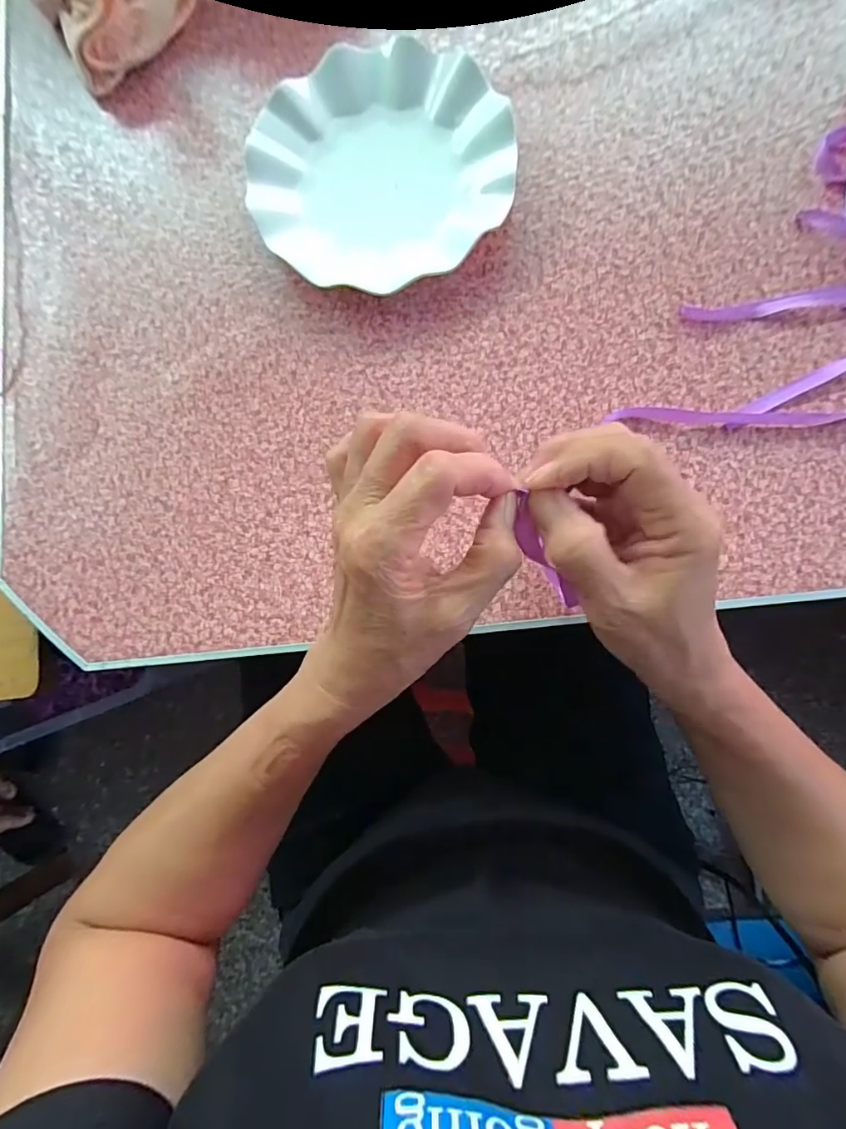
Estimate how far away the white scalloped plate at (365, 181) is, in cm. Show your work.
Endpoints: (244, 161), (517, 161)
Physical size ≈ 19.5 cm
Size in pixels = 517 - 244 = 273 px
Focal length ≈ 500 px
Depth = focal length · physical size / size in pixels = 500 · 19.5 / 273 = 35.7 cm
